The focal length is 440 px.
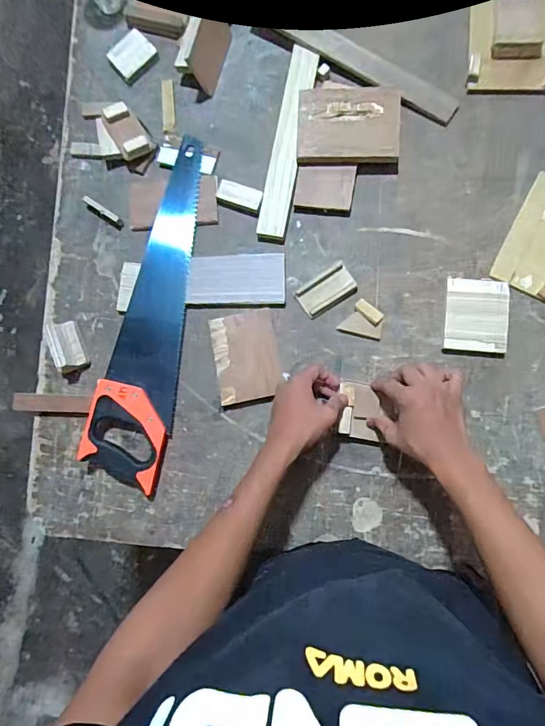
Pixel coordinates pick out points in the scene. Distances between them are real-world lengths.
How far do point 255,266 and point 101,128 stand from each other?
1.074 feet

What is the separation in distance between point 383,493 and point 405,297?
0.286m

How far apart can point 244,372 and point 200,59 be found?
475 millimetres

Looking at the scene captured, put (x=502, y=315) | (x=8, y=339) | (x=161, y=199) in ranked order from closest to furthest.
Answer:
(x=502, y=315), (x=161, y=199), (x=8, y=339)

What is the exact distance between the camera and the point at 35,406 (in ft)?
2.247

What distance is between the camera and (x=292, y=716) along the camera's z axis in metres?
0.223

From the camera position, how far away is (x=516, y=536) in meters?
0.407

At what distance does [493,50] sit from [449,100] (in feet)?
0.311

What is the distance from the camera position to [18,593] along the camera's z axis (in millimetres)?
1579

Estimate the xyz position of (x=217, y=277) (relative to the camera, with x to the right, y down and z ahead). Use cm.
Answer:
(-8.3, -13.0, 66.3)

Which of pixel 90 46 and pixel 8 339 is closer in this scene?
pixel 90 46

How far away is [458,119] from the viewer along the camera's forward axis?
0.657m

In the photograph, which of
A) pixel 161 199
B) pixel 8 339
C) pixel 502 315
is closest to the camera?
pixel 502 315

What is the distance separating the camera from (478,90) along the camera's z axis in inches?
25.84

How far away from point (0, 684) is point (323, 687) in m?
1.904

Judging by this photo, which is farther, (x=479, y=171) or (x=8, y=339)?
(x=8, y=339)

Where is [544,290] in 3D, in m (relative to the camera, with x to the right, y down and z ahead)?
(0.381, -0.102, 0.614)

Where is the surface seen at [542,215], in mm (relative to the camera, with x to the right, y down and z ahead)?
(387, -212, 627)

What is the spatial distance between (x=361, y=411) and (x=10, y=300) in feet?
5.154

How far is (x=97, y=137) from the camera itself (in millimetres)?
697

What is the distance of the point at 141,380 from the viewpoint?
0.648 metres

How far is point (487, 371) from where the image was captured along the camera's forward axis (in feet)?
2.032

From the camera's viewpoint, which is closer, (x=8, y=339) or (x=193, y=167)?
(x=193, y=167)
